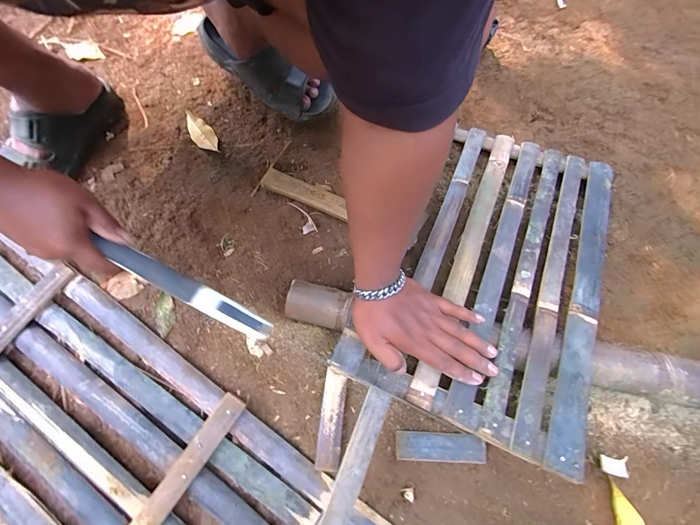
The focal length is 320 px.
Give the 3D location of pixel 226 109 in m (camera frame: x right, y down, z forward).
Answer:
(-0.236, -0.293, 0.622)

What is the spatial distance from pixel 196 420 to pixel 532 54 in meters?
0.86

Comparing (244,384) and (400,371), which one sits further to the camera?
(244,384)

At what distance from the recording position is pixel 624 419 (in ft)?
1.40

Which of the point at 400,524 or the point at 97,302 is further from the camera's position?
the point at 97,302

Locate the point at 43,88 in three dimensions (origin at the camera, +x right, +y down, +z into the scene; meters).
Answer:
(-0.466, -0.264, 0.493)

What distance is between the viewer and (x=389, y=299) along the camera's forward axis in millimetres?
378

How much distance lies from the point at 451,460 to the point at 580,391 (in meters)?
0.17

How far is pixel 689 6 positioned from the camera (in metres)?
0.73

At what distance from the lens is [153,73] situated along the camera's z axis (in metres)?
0.65

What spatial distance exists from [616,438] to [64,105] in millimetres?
935

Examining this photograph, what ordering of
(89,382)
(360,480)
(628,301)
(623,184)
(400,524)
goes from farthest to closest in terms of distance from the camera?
(623,184)
(628,301)
(89,382)
(400,524)
(360,480)

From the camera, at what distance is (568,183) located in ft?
1.68

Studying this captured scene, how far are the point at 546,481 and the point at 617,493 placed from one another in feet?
0.26

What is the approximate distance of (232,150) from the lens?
0.59 metres

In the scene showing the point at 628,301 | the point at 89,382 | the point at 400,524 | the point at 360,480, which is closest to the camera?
the point at 360,480

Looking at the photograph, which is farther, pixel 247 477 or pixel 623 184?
pixel 623 184

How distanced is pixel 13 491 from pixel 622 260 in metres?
0.89

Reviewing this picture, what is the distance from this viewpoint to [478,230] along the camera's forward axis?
47.0 cm

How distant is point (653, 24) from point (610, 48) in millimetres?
111

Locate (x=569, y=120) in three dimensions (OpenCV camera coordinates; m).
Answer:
(0.399, -0.259, 0.591)

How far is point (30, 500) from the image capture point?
395 mm

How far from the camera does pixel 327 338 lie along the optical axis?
46.4 cm
